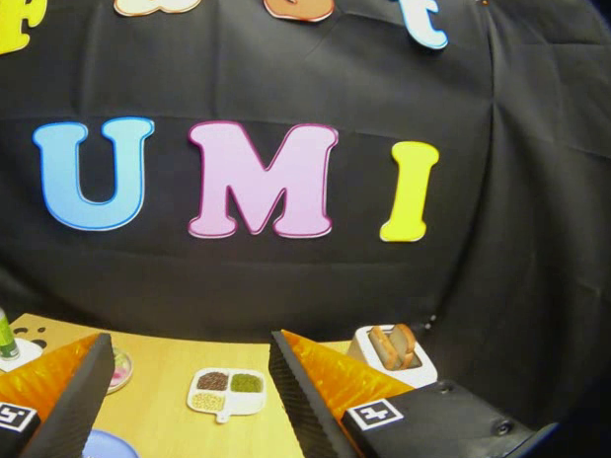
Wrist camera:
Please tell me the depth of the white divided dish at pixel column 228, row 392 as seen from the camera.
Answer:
around 59.6cm
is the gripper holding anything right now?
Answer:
no, nothing
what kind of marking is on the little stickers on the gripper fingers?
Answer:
they have black and white square patterns, like fiducial tags.
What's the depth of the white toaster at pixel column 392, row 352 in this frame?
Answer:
around 51.6cm
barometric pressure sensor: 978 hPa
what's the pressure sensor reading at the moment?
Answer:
it's reading 978 hPa.
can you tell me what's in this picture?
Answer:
an open gripper is over a light wooden table with some dishes and a white toaster with bread, in front of a black cloth with colorful letters on it.
